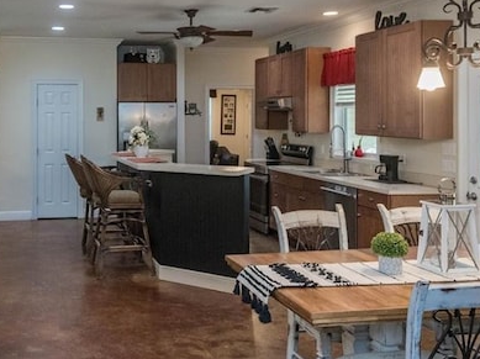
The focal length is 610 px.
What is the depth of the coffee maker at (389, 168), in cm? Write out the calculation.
Edge pixels: (389, 154), (389, 182)
True size ≈ 27.8 cm
Size in pixels = 182 - 154 = 28 px
Depth = focal length × true size / size in pixels = 610 × 27.8 / 28 = 605.6 cm
